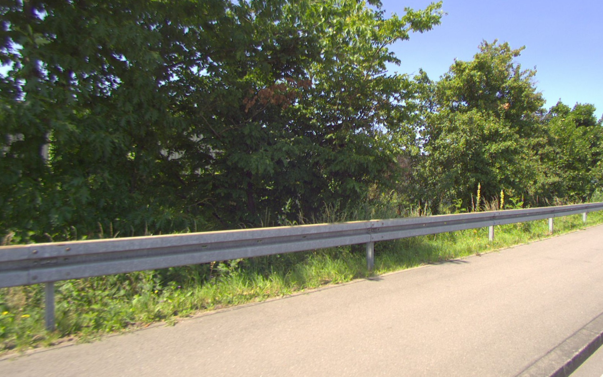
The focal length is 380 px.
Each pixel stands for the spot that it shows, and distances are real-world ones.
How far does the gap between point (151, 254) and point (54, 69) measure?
16.2 meters

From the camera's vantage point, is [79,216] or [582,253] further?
[582,253]

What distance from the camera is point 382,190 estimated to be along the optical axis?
30.3ft

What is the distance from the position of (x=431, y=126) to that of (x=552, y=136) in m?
10.4

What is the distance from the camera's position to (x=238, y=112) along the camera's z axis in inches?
372

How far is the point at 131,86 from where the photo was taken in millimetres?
6127

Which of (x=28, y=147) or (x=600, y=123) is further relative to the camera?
(x=600, y=123)

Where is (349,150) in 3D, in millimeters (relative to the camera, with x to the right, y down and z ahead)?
(1138, -868, 8981)

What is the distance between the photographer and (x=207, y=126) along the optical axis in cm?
836

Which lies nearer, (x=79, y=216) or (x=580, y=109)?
(x=79, y=216)

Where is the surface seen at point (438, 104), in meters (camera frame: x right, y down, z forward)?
(5.00, -2.96, 13.64)

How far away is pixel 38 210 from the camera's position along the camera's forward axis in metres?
4.97

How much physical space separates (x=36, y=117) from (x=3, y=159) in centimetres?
65

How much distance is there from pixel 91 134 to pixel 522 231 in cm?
972

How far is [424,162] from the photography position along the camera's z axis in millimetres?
14419

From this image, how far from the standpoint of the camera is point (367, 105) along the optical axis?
35.2ft

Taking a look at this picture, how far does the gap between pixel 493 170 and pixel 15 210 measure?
13.1 m

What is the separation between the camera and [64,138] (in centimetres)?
479

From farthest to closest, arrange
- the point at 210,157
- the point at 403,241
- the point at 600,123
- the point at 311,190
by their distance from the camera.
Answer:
the point at 600,123
the point at 311,190
the point at 210,157
the point at 403,241

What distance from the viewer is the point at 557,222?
12.0m

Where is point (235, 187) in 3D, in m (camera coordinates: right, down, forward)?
(-1.62, -0.03, 9.44)

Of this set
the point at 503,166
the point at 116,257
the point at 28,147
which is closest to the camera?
the point at 28,147

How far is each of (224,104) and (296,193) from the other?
288 cm
